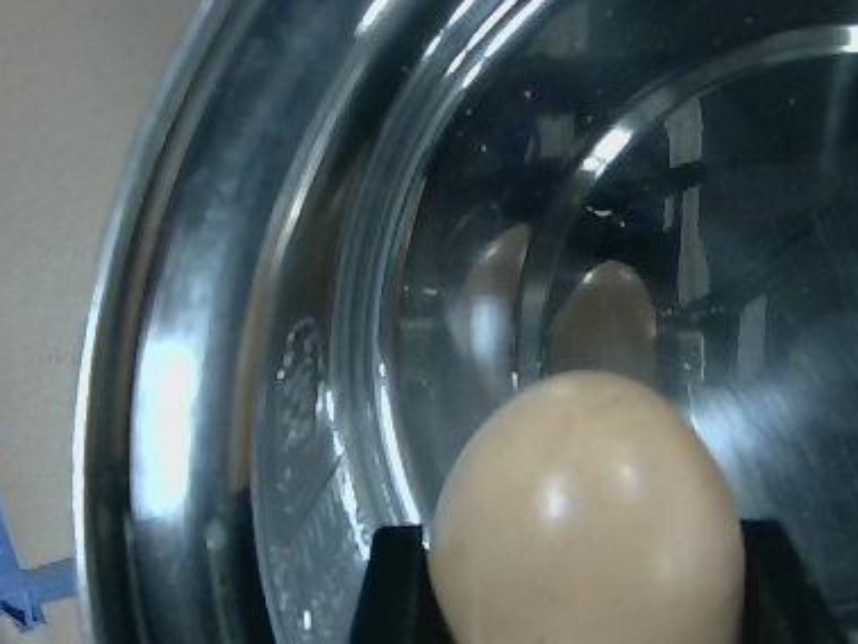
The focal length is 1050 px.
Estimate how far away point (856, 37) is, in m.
0.199
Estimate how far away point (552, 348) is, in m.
0.214
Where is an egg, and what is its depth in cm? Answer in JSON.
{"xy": [586, 558], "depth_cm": 13.0}
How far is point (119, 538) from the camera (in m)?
0.132
